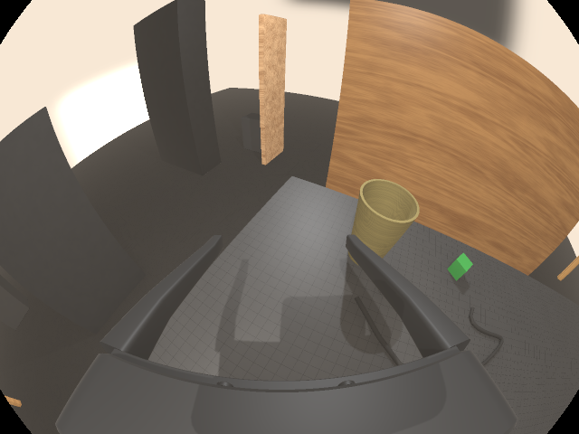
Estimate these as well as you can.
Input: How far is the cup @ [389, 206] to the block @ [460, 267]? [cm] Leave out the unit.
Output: 15.6
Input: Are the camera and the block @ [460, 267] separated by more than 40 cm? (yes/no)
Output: no
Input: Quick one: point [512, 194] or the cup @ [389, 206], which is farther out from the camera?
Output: point [512, 194]
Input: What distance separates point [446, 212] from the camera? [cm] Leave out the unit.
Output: 59.1
